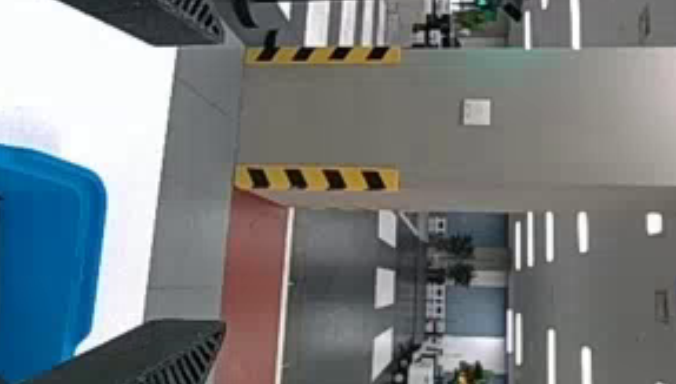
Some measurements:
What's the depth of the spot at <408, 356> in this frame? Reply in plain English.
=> The distance from the camera to the spot at <408, 356> comes out to 8.58 metres.
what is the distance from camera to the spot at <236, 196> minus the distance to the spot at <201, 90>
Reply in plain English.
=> The camera's distance to the spot at <236, 196> is greater than its distance to the spot at <201, 90> by 0.34 metres.
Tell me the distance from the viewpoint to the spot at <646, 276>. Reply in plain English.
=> The spot at <646, 276> lies at roughly 3.66 metres from the camera.
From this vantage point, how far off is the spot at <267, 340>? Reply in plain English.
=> The camera sees the spot at <267, 340> at a depth of 2.96 metres.
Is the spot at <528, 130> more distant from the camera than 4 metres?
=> nope
